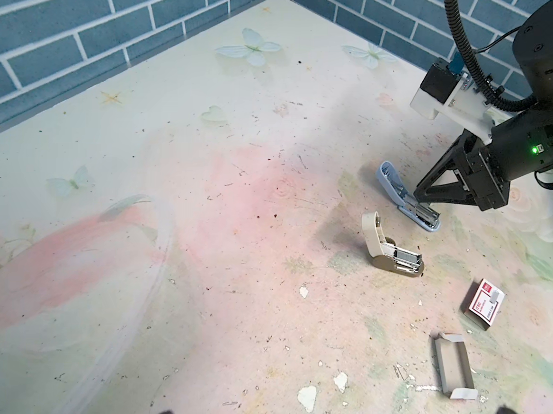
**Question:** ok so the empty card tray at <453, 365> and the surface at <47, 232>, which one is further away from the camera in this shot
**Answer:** The surface at <47, 232>.

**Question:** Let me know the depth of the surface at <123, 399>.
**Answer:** Close to 0.283 m.

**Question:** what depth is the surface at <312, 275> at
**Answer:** 0.355 m, roughly.

